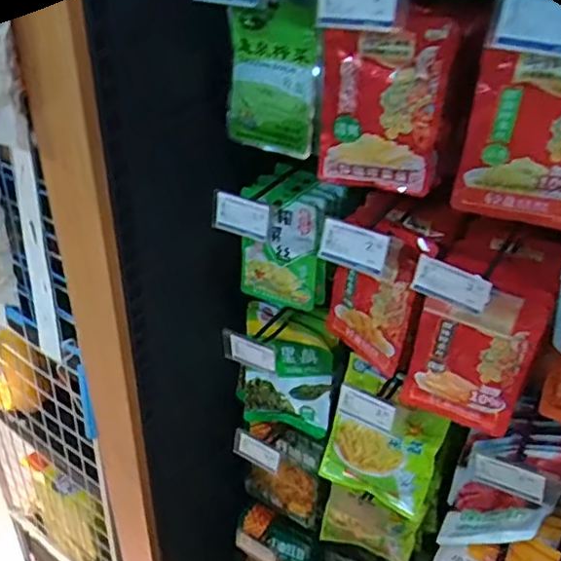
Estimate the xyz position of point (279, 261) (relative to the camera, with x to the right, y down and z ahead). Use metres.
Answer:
(-0.002, -0.025, 0.739)

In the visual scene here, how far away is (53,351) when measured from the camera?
80.9 centimetres

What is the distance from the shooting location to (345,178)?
1.974 feet

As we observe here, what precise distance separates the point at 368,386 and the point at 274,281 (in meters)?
0.186

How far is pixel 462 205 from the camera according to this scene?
1.804 ft

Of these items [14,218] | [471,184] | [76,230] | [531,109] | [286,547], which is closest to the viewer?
[531,109]

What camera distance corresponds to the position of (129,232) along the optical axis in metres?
0.620

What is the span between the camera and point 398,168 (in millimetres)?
576

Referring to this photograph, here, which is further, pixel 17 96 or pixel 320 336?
pixel 320 336

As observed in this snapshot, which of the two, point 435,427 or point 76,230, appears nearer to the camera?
point 76,230

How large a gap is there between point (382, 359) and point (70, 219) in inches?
15.34

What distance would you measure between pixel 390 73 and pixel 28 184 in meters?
0.426

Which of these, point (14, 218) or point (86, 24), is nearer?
point (86, 24)

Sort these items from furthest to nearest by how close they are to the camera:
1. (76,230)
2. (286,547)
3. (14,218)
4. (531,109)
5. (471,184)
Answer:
(286,547)
(14,218)
(76,230)
(471,184)
(531,109)

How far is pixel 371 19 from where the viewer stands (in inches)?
17.56

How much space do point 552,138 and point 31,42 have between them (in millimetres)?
471

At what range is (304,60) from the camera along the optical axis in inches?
22.85

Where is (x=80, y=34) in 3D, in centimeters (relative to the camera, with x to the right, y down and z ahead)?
(-17.1, -21.1, 48.6)

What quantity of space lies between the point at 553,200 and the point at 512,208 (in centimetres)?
3.6

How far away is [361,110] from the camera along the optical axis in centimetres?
54.9

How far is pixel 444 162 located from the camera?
0.574 metres

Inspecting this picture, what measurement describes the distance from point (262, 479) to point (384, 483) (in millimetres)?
298

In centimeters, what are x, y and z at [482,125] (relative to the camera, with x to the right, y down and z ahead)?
(17.8, -13.7, 50.1)
